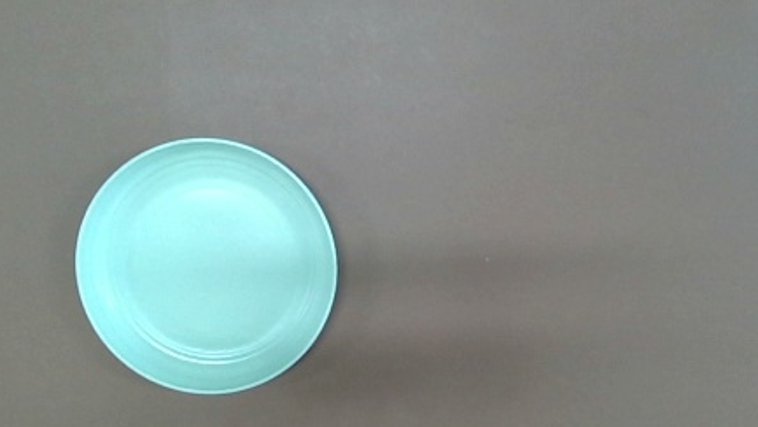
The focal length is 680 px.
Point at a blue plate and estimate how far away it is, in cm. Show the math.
Pixel: (203, 261)
Edge pixels: (76, 266), (336, 266)
Span in the image = 336 - 76 = 260 px
Real span: about 19.8 cm
Depth = focal length * real span / span in the image = 680 * 19.8 / 260 = 51.8 cm
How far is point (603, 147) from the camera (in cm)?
52.7
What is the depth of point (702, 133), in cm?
52.6
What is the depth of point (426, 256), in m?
0.54
